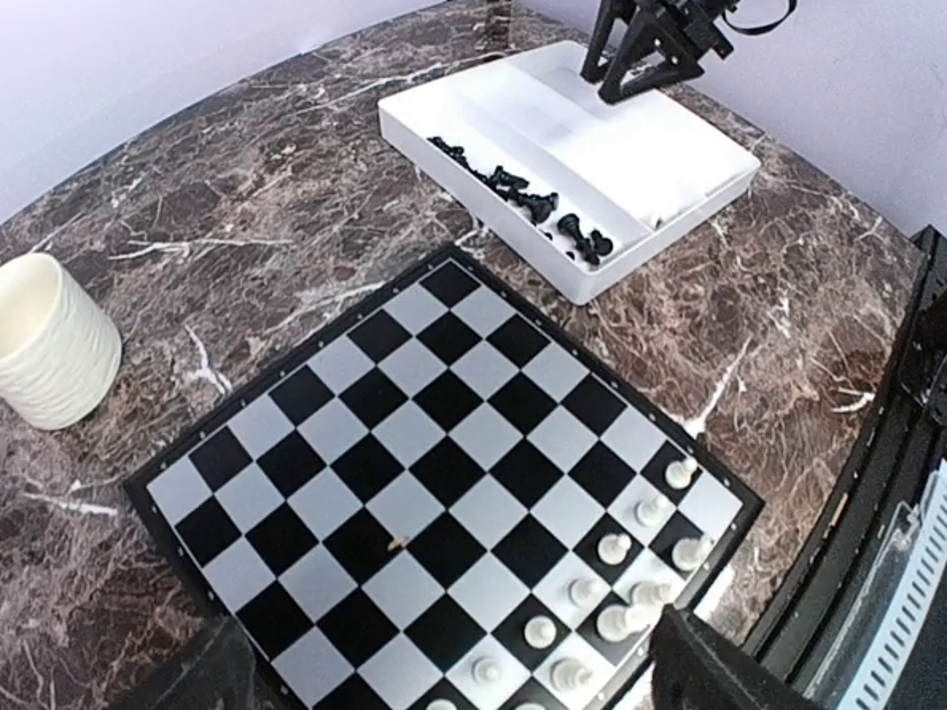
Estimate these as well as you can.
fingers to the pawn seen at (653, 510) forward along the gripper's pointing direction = 16.6 centimetres.
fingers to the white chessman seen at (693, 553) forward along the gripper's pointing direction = 14.2 centimetres.
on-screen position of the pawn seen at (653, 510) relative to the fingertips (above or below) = Above.
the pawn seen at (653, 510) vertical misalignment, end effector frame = Down: 10.7 centimetres.
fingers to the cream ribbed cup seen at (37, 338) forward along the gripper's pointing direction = 18.6 centimetres.
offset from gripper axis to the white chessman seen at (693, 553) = Right: 13.8 centimetres; down: 12.1 centimetres.
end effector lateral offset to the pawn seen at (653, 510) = Right: 11.8 centimetres.
